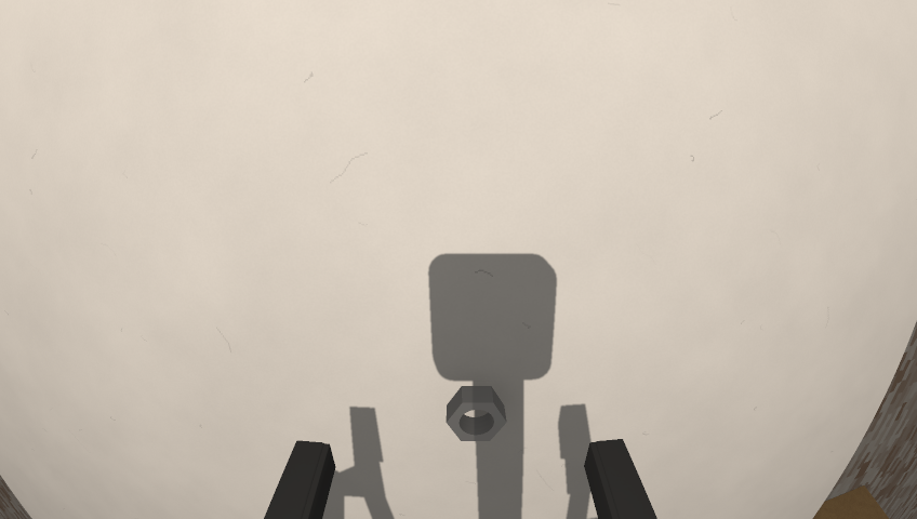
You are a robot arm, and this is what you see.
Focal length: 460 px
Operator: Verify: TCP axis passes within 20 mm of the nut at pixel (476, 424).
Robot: No
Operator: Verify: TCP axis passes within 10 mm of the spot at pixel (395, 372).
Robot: No
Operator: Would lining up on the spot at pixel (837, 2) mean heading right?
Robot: Yes
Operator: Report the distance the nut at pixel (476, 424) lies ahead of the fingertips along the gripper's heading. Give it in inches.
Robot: About 1.9 in
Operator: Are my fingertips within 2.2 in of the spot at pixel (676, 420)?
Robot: No
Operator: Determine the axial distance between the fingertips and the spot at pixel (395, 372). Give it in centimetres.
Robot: About 5.3 cm
